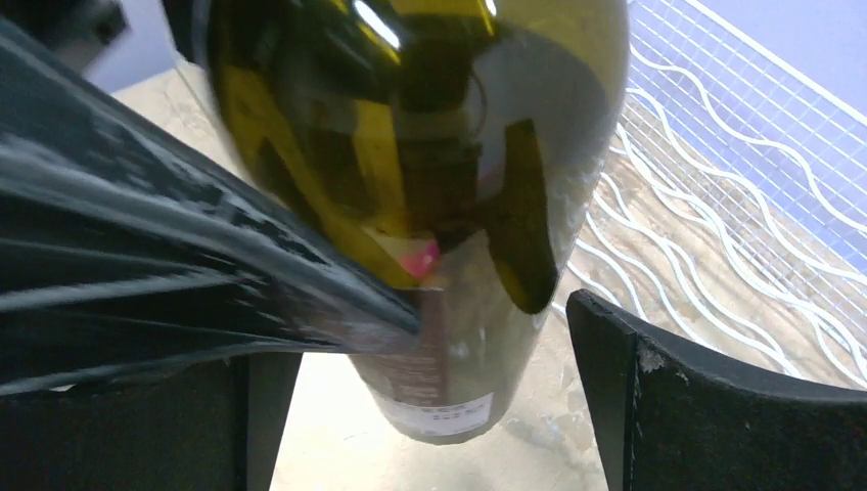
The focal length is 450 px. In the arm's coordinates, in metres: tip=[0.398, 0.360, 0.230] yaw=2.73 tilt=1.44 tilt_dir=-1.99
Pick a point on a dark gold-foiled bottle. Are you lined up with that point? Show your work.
Dark gold-foiled bottle: at (419, 113)
Spot straight below the gripper: (440, 420)
Gap right in the picture ≈ -0.001 m
Gap up in the picture ≈ -0.012 m, ignoring height (the point only appears above the landing spot because of the viewpoint)
Picture right, in the arm's axes = (cos(yaw), sin(yaw)) = (cos(2.73), sin(2.73)) = (-0.916, 0.400)
Picture up, in the arm's axes = (-sin(yaw), cos(yaw)) = (-0.400, -0.916)
Move = gap right * picture right + gap up * picture up = -0.001 * (-0.916, 0.400) + (-0.012) * (-0.400, -0.916) = (0.006, 0.011) m
Goal = tip + move = (0.398, 0.360) + (0.006, 0.011) = (0.404, 0.371) m
Length of the move = sqrt(0.006^2 + 0.011^2) = 0.013 m
Lined up (within 0.02 m)? 0.013 < 0.02, so yes
